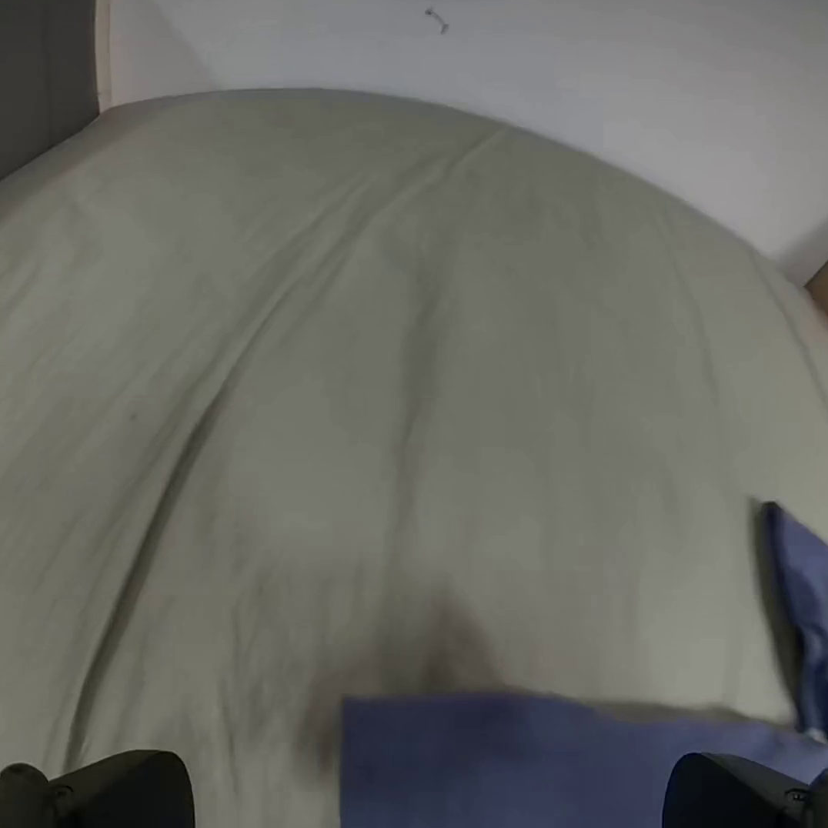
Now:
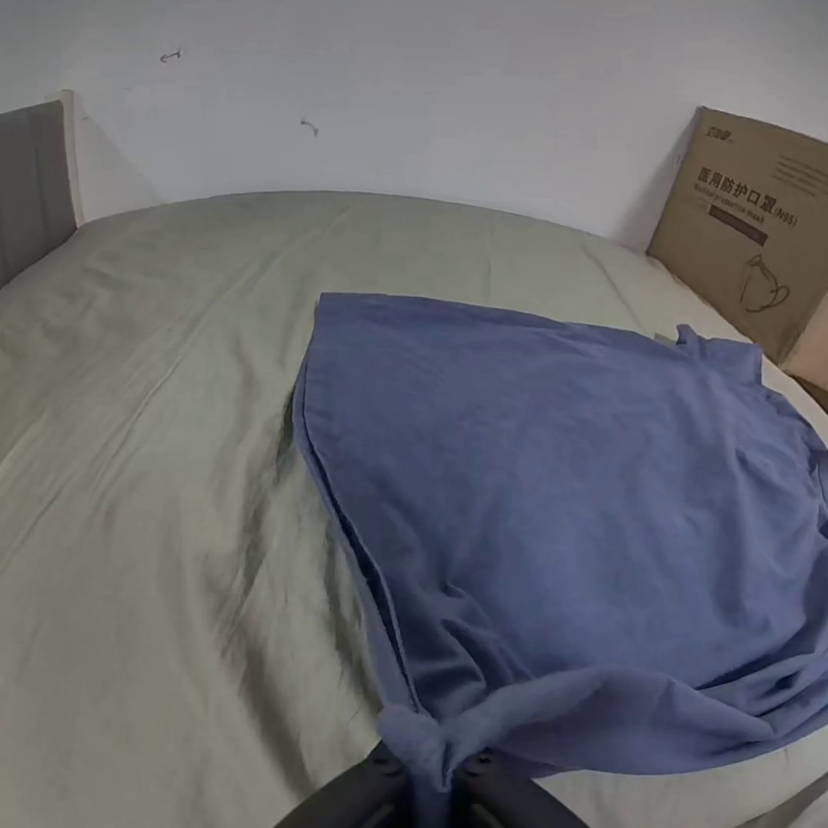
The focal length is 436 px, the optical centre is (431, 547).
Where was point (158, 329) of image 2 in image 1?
[111, 401]
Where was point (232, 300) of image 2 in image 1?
[271, 329]
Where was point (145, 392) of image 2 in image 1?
[74, 648]
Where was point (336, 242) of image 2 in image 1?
[473, 205]
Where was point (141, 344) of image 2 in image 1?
[74, 447]
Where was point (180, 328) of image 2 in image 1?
[153, 411]
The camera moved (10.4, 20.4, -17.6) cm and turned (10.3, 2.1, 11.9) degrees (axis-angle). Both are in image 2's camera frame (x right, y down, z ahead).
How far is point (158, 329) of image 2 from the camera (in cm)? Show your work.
Match in image 1: (111, 401)
Lens distortion: too large to triangulate
Depth by eye ≈ 33.4 cm
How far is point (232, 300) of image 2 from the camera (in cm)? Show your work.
Match in image 1: (271, 329)
Lens distortion: too large to triangulate
Depth by eye ≈ 37.8 cm
